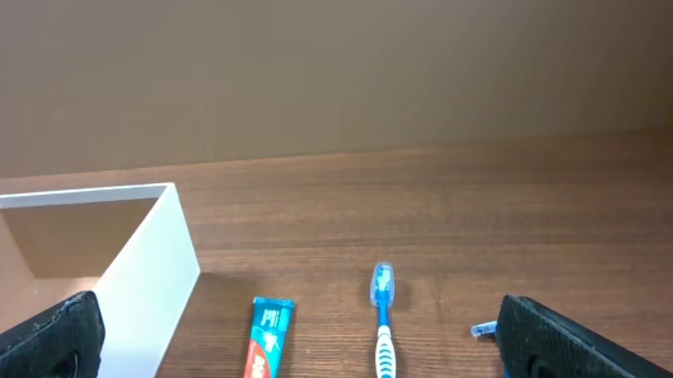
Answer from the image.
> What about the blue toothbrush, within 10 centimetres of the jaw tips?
No.
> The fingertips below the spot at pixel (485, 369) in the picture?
No.
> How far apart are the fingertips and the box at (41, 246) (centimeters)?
40.5 centimetres.
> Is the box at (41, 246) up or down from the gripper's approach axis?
Down.
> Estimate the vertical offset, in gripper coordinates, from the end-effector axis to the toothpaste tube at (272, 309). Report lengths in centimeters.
17.8 centimetres down.
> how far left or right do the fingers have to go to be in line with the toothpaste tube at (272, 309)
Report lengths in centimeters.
3.2 centimetres left.
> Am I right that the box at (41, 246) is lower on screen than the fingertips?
No.
